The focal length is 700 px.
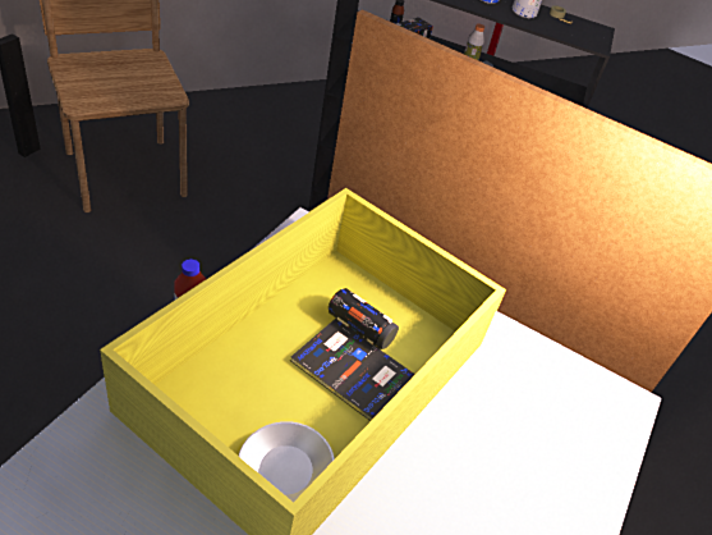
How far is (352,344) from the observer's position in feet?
4.555

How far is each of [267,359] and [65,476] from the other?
0.387 m

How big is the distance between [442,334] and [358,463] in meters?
0.417

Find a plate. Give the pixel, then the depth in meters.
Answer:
(288,456), 1.211 meters

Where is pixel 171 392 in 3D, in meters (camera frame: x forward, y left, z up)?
(1.272, 0.324, -0.220)

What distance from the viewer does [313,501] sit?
1015 mm

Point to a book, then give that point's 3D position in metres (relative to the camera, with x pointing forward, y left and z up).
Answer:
[352,369], at (1.347, 0.007, -0.194)

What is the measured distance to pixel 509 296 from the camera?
5.557 ft

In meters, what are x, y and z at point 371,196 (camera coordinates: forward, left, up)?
(1.748, -0.038, 0.176)

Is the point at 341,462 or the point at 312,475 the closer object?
the point at 341,462

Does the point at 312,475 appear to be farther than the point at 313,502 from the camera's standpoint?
Yes

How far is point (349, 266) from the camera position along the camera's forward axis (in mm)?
1557

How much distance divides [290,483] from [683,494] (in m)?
1.733

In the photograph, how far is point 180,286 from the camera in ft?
4.224

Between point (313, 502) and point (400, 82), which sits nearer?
point (313, 502)

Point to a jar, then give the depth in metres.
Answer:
(363, 318), 1.379 metres

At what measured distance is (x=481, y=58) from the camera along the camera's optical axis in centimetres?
240.1

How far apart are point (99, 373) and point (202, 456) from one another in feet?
4.654

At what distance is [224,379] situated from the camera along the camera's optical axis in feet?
4.284

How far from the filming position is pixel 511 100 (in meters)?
1.398
